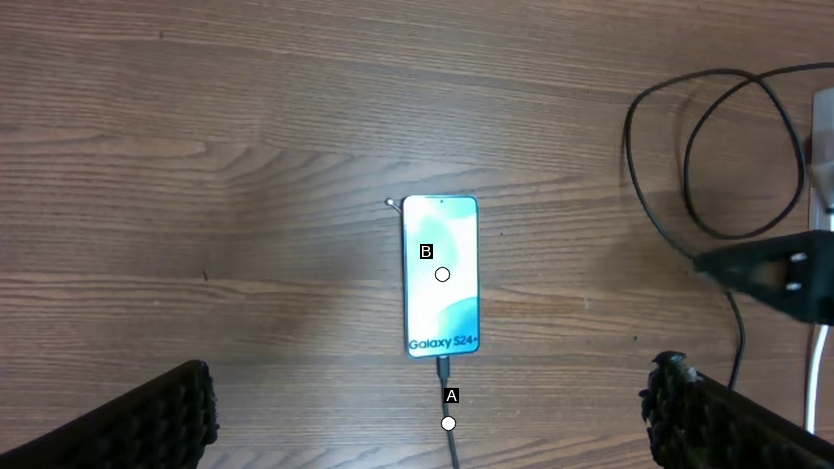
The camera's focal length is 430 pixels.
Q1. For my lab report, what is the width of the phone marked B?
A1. 7.3 cm or so.

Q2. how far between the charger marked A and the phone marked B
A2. They're about 15.5 cm apart.

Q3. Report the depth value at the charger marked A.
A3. The charger marked A sits about 43.0 cm away.

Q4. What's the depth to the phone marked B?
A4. Somewhere near 41.6 cm.

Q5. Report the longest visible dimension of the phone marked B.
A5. Probably 15.6 cm.

